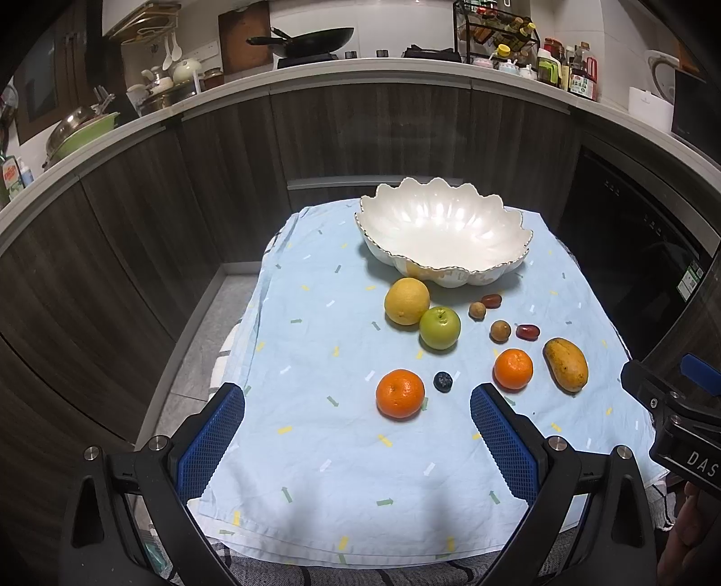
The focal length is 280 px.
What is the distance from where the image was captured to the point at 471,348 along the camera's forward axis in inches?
12.23

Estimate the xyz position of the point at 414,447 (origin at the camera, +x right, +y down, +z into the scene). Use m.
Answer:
(0.053, 0.133, 0.235)

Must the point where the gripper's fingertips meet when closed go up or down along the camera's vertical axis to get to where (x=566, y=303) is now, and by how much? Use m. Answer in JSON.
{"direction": "up", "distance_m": 0.041}

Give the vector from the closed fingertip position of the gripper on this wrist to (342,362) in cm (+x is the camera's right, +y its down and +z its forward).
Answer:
(-1.7, 2.7, 17.8)

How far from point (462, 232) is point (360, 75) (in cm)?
54.1

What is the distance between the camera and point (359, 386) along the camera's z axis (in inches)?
11.24

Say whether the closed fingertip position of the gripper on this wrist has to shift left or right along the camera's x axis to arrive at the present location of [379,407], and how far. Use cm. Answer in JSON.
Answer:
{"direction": "right", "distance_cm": 2.2}

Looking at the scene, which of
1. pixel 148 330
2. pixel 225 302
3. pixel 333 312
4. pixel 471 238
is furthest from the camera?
pixel 225 302

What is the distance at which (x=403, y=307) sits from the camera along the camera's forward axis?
31.2 cm

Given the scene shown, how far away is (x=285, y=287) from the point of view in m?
0.394

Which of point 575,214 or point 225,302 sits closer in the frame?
point 575,214

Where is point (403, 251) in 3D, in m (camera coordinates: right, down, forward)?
(0.073, -0.090, 0.438)

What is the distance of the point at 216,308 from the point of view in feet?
3.499

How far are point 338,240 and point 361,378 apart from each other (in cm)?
26.3

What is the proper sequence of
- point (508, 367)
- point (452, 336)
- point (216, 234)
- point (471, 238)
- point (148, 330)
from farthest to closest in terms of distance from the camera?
1. point (216, 234)
2. point (148, 330)
3. point (471, 238)
4. point (452, 336)
5. point (508, 367)

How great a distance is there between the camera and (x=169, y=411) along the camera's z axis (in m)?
0.744

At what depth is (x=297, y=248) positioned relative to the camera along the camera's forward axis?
0.458 meters

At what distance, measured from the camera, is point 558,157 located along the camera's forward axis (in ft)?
2.106

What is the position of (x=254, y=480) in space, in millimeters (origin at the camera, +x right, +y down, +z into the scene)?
(-99, 166, 216)

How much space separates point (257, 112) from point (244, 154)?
0.153 meters

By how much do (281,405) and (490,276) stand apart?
0.292m

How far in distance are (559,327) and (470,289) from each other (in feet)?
0.477

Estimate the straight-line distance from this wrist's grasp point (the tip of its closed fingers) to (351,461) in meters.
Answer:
0.147

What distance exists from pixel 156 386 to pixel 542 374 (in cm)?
99.5

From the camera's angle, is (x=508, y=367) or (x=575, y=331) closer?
(x=508, y=367)

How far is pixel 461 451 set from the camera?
0.743 ft

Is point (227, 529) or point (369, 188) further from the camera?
point (369, 188)
